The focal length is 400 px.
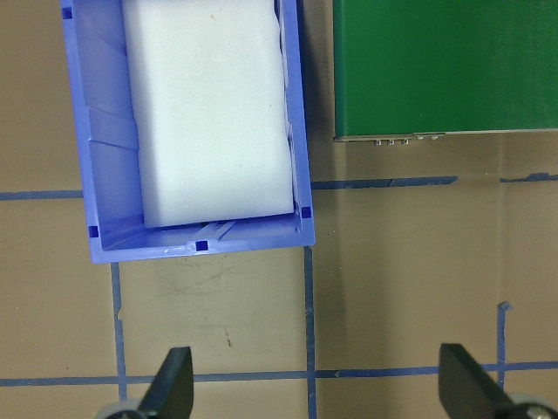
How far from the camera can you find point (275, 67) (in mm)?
380

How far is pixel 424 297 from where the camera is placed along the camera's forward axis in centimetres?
42.3

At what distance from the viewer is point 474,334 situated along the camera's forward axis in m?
0.426

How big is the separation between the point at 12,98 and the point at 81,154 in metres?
0.182

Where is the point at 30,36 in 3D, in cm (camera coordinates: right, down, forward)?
(-25.3, -17.4, 40.4)

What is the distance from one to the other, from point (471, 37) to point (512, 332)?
0.299 meters

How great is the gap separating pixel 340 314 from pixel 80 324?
280mm

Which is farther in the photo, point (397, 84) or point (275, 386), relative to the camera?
point (275, 386)

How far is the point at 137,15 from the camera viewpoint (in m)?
0.378

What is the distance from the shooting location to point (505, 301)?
1.382 feet

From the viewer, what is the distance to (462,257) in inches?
16.43

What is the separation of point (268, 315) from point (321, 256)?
3.36 inches

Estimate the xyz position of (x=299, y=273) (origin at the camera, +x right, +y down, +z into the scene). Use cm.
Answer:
(1.8, 6.7, 42.3)

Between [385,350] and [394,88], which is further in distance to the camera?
[385,350]

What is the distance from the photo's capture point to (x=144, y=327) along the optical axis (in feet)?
1.423

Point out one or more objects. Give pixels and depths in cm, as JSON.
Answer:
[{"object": "bin", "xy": [105, 157], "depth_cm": 32.4}]

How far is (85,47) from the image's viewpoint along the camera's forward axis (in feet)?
1.023
